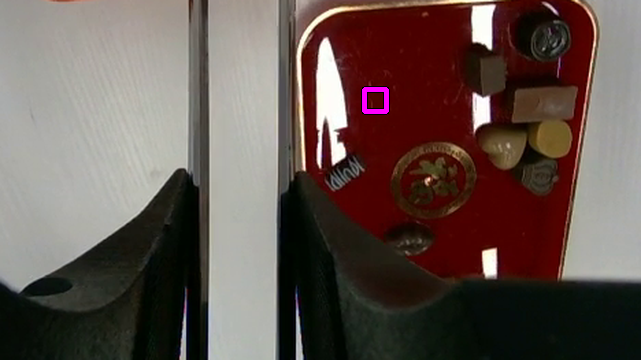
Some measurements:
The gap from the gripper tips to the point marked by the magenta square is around 7.7 inches.
